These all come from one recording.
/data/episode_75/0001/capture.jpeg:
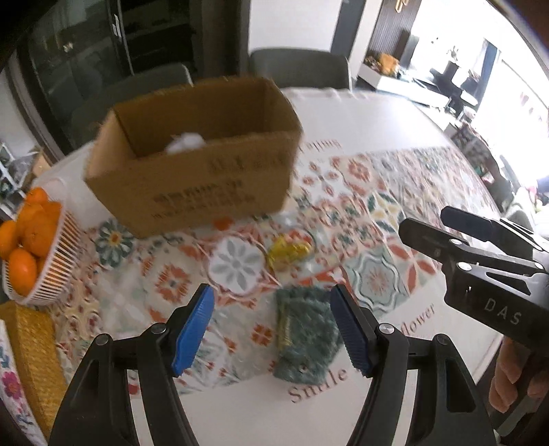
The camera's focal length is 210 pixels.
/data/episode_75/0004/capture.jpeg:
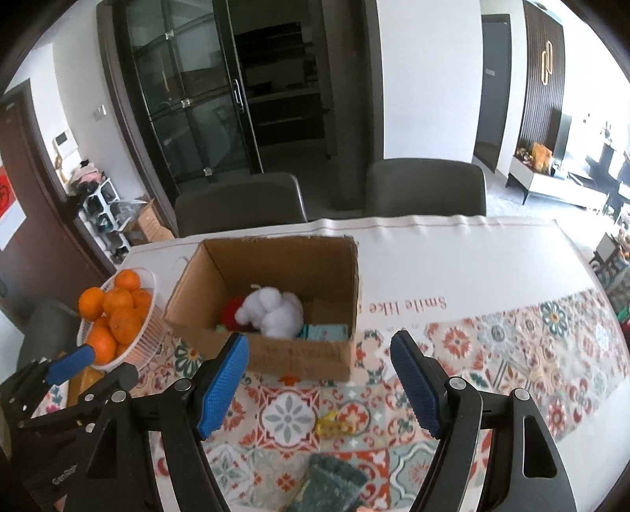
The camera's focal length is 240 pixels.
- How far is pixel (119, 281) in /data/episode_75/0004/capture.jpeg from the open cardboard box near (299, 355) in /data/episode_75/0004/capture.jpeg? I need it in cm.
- 45.4 cm
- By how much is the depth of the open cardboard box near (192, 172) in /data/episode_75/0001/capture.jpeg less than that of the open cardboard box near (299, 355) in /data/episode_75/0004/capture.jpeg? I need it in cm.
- 5.8 cm
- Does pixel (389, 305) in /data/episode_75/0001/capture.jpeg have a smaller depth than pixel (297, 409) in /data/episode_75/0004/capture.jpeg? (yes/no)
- yes
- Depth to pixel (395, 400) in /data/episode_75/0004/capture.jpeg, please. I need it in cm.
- 30.3 cm
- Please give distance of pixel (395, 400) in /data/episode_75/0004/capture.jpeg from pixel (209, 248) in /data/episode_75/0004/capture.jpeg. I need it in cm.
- 36.2 cm
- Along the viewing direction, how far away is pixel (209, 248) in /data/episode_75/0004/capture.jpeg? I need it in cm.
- 35.3 cm
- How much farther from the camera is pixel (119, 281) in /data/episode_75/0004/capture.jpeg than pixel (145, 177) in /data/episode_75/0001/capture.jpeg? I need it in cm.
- 22.8 cm
